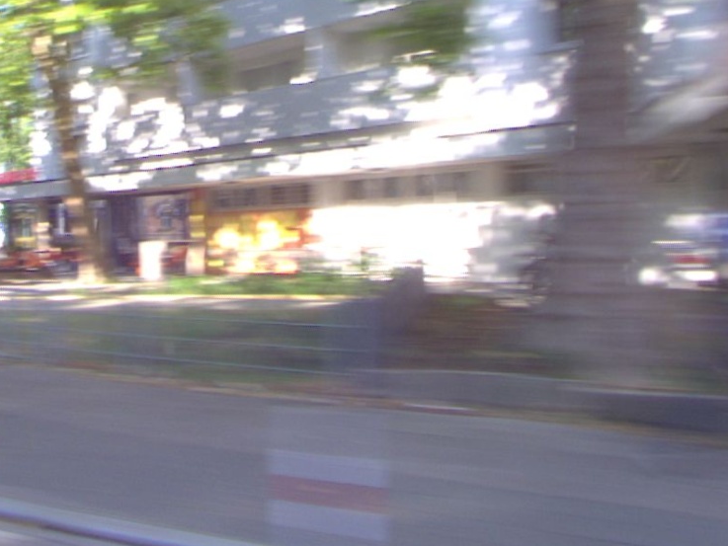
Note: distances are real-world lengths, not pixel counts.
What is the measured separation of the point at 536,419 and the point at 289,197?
68.5 feet

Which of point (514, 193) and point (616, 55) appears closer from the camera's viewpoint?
point (616, 55)

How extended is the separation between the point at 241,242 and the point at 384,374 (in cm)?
2123

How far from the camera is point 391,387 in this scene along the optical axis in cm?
835

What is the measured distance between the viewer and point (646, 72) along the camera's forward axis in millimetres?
7600

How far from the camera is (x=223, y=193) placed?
3104 centimetres

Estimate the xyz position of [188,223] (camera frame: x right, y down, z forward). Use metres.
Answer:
(-5.67, -1.54, 31.03)

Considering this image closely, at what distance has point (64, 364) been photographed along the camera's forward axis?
10.3 meters

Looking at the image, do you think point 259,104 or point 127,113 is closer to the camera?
point 259,104

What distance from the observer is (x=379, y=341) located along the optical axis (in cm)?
1027

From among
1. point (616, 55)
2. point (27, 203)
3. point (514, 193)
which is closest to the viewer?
point (616, 55)

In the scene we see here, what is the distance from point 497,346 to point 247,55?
21.7 m

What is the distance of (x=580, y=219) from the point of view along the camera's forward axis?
25.8 ft

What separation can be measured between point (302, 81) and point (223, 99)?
237 cm

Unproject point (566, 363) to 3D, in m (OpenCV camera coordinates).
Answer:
(1.48, 0.66, 7.97)

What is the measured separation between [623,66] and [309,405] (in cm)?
349

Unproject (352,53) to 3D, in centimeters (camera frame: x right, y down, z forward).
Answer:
(-40, -580, 2727)

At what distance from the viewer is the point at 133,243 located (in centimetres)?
3300

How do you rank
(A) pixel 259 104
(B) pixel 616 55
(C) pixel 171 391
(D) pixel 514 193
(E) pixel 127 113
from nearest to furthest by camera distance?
(B) pixel 616 55 < (C) pixel 171 391 < (D) pixel 514 193 < (A) pixel 259 104 < (E) pixel 127 113

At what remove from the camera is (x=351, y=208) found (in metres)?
26.3

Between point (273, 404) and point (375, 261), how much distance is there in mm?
12643

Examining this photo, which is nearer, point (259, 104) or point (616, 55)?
point (616, 55)

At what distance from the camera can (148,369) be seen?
10131mm
